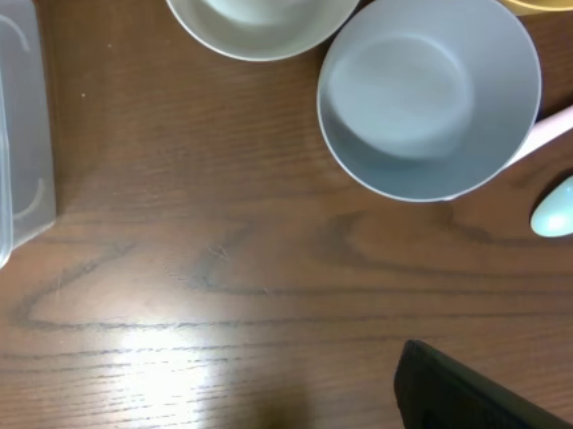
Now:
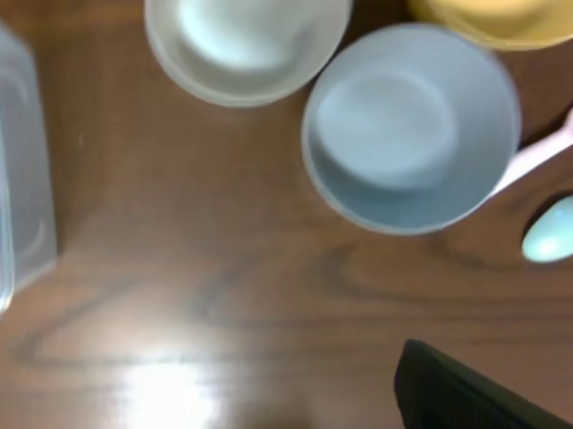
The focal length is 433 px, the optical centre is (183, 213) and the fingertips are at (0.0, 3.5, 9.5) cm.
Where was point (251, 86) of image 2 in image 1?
[264, 44]
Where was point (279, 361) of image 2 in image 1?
[277, 330]
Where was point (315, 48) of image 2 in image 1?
[334, 5]
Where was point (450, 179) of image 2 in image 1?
[462, 151]
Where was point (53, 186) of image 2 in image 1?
[54, 143]
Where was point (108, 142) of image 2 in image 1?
[112, 97]
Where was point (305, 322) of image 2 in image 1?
[306, 290]
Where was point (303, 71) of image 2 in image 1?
[320, 29]
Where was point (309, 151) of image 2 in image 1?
[321, 116]
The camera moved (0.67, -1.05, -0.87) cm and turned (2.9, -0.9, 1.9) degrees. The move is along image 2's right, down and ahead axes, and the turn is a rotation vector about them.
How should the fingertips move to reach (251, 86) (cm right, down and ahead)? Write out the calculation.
Same point in image 1: (264, 44)
Lens distortion: small
With the camera's turn undone = (264, 44) rotated by (-2.9, 0.9, -1.9) degrees = (264, 66)
Disparity in y = 66 - 86 = -20 px
Pixels from centre = 66 - 213 = -147 px
Depth = (focal length * move down - pixels from centre * move ahead) / disparity = (433 * (-1.05) - (-147) * (-0.87)) / (-20) = (-454.65 - 127.89) / (-20) = -582.54 / (-20) = 29.1 cm
Right of the camera = (x - centre x) * depth / focal length = (251 - 183) * 29.1 / 433 = 4.6 cm
Down from the camera = (y - centre y) * depth / focal length = (86 - 213) * 29.1 / 433 = -8.5 cm
Offset = (right, down, depth) - fingertips = (4.6, -8.5, 29.1) - (0.0, 3.5, 9.5) = (4.6, -12.0, 19.6) cm
Between the fingers? no
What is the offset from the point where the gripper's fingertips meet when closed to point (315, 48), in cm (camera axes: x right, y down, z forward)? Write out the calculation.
Same point in image 1: (334, 5)
Lens distortion: small
With the camera's turn undone = (334, 5) rotated by (-2.9, 0.9, -1.9) degrees = (332, 25)
Disparity in y = 25 - 48 = -23 px
Pixels from centre = 25 - 213 = -188 px
Depth = (focal length * move down - pixels from centre * move ahead) / disparity = (433 * (-1.05) - (-188) * (-0.87)) / (-23) = (-454.65 - 163.56) / (-23) = -618.21 / (-23) = 26.9 cm
Right of the camera = (x - centre x) * depth / focal length = (315 - 183) * 26.9 / 433 = 8.2 cm
Down from the camera = (y - centre y) * depth / focal length = (48 - 213) * 26.9 / 433 = -10.3 cm
Offset = (right, down, depth) - fingertips = (8.2, -10.3, 26.9) - (0.0, 3.5, 9.5) = (8.2, -13.8, 17.4) cm
Between the fingers? no
